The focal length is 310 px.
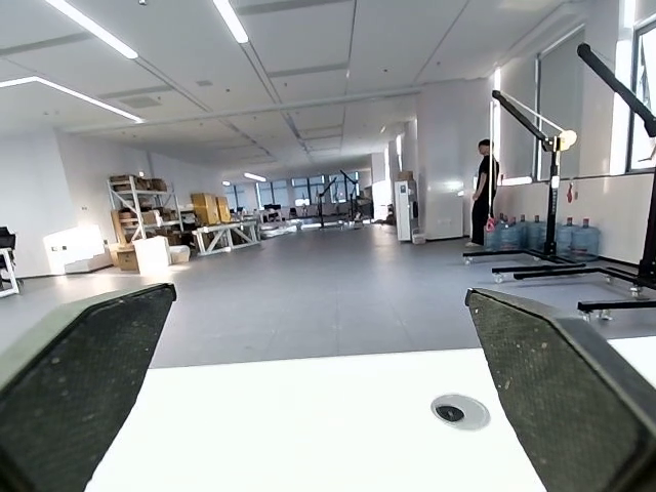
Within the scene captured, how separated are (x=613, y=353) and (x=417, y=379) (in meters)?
0.37

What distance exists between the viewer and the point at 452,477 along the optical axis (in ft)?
0.85

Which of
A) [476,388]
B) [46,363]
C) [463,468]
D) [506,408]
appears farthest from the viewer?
[476,388]

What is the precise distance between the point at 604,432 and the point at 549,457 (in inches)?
0.68

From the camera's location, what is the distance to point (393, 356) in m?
0.46

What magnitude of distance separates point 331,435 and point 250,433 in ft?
0.29

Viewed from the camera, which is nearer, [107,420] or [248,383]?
[107,420]

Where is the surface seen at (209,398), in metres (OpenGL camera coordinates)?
(-0.153, -0.167, -0.403)

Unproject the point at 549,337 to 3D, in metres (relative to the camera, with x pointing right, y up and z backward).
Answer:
(0.044, -0.014, -0.062)

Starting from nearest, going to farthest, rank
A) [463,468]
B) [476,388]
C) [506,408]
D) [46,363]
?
[46,363] < [506,408] < [463,468] < [476,388]

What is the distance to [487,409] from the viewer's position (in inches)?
13.02

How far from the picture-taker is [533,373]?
67mm

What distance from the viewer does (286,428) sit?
1.096ft

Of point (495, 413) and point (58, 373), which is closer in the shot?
point (58, 373)

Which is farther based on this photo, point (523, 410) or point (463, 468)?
point (463, 468)

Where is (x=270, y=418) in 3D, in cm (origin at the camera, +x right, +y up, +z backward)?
(-6.5, -17.0, -35.3)

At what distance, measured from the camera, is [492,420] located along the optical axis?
31.5 cm

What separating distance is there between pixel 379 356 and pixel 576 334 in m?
0.42

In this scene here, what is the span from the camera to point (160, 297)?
0.09 m

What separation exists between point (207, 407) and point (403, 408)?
0.772 feet

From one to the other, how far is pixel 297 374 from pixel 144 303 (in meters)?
0.38

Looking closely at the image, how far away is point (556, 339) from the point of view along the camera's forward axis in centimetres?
6.1

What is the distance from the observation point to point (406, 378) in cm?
39.8
